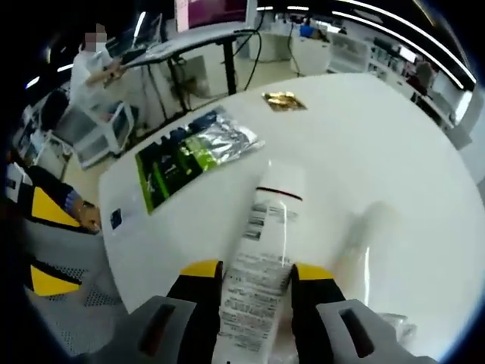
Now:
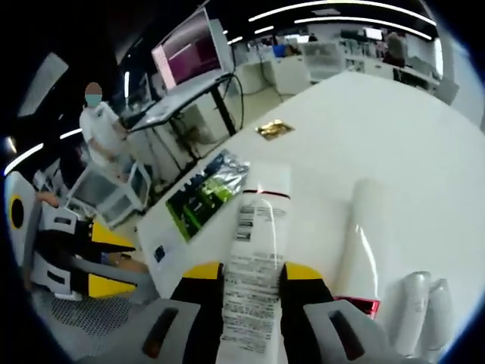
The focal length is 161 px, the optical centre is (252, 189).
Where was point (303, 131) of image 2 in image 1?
[316, 116]
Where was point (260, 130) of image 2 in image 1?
[267, 96]
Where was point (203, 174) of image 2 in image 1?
[187, 129]
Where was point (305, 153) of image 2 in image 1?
[314, 140]
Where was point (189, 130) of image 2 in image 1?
[188, 80]
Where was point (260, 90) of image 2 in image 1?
[273, 61]
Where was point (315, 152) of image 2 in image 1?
[326, 143]
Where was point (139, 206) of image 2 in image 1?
[116, 149]
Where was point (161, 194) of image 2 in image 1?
[140, 139]
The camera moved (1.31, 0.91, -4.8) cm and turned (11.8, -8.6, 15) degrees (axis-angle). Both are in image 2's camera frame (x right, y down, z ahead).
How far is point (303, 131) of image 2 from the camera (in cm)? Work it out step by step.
Match in image 1: (316, 116)
Lens distortion: too large to triangulate
Depth ≈ 29.0 cm
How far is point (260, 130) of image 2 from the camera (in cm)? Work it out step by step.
Match in image 1: (267, 96)
Lens distortion: too large to triangulate
Depth ≈ 34.1 cm
